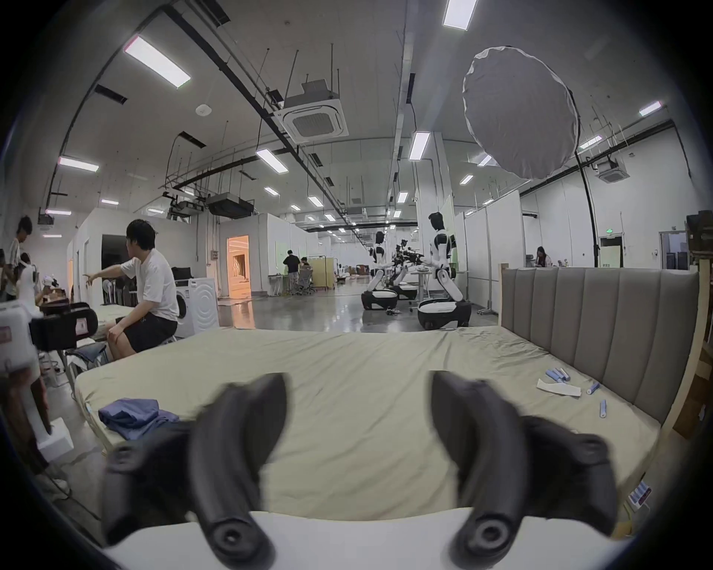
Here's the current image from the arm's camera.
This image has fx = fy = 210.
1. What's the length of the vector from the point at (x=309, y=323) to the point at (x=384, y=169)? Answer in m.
6.46 m.
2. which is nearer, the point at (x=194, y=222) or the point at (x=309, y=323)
The point at (x=309, y=323).
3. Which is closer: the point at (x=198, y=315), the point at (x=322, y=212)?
The point at (x=198, y=315).
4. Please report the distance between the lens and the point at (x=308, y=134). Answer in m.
3.04 m.
